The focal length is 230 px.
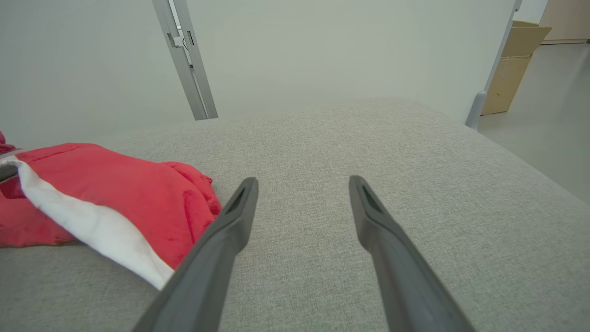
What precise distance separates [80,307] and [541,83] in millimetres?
2418

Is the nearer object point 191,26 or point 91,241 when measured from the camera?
point 91,241

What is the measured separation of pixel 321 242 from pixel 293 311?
0.194 ft

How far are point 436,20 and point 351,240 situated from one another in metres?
0.78

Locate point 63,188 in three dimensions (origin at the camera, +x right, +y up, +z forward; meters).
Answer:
(-0.213, -0.021, 0.201)

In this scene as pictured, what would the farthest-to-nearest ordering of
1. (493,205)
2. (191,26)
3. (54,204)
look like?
1. (191,26)
2. (493,205)
3. (54,204)

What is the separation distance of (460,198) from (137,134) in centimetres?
48.8

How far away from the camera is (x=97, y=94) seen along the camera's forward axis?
652 mm

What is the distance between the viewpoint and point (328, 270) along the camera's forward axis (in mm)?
180

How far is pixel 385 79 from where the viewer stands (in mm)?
747

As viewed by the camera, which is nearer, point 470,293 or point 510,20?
point 470,293

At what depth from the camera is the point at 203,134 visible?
37.2 cm

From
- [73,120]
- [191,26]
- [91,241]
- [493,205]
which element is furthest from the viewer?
[73,120]

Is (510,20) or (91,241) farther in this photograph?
(510,20)

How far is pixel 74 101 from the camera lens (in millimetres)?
653

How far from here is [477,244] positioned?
0.626ft

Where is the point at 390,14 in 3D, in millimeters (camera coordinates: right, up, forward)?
(274, 434, 640)

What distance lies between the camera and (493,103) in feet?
3.76

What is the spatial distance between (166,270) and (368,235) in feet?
0.43

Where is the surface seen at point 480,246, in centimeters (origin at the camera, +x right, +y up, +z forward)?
(15.8, -6.9, 18.9)

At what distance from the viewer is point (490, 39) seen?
717 millimetres

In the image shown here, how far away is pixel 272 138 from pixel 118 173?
19.7 cm

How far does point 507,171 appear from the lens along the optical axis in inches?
10.51
